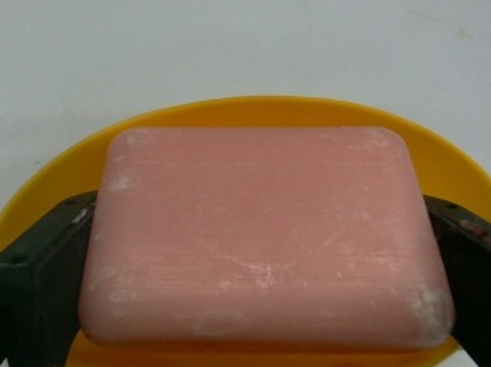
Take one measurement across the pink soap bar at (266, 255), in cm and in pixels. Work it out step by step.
Actual span ≈ 4.5 cm
Edge pixels: (265, 343), (269, 128)
Span in the image = √((269 − 265)² + (343 − 128)²) = 215 px
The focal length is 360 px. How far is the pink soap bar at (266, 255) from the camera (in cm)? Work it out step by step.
Depth = focal length × actual span / span in the image = 360 × 4.5 / 215 = 7.5 cm
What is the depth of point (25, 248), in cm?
6.6
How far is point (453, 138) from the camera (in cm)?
16.4
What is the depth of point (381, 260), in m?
0.069
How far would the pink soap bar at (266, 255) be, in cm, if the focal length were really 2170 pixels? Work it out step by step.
Depth = focal length × actual span / span in the image = 2170 × 4.5 / 215 = 45.4 cm
